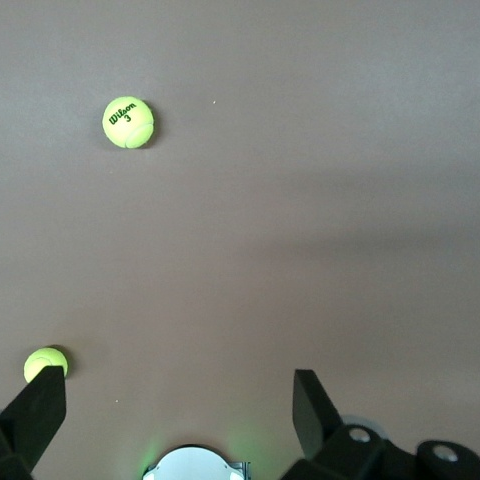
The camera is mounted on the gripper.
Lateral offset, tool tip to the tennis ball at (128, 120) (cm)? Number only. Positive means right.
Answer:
-8.9
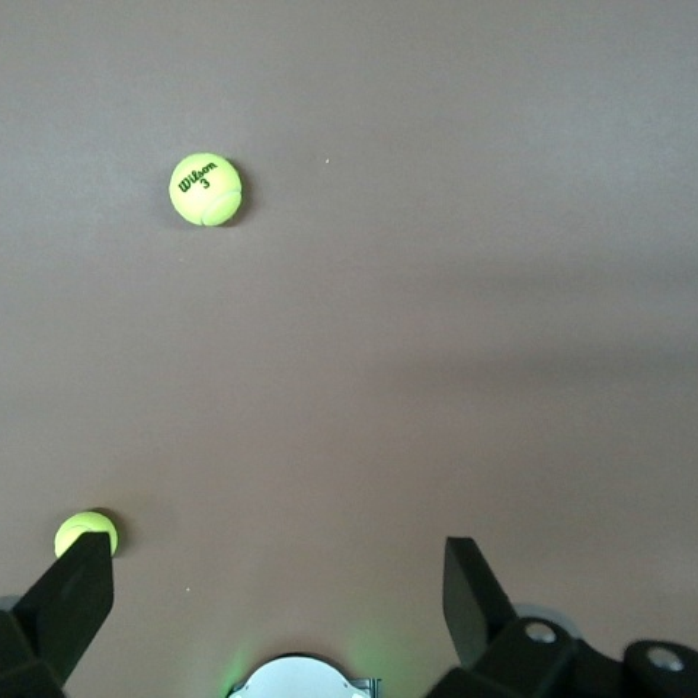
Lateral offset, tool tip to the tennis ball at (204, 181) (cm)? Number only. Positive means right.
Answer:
-9.2
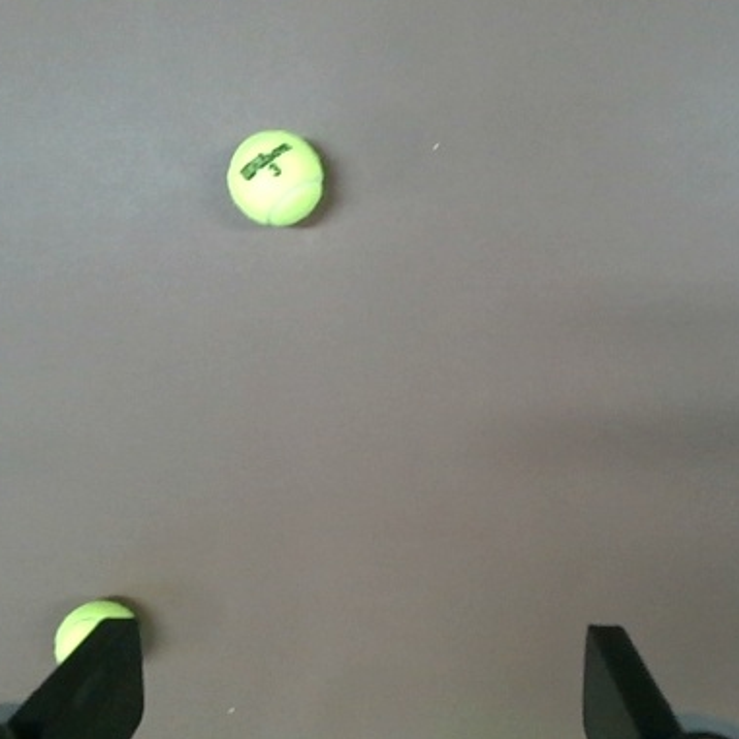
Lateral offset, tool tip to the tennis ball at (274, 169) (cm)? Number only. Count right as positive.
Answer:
-8.7
